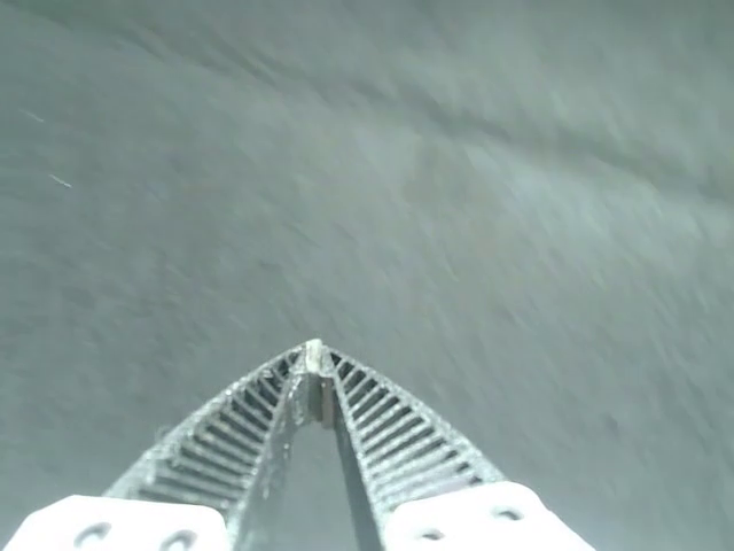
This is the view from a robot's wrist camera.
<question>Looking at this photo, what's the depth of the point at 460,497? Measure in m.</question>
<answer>~0.078 m.</answer>
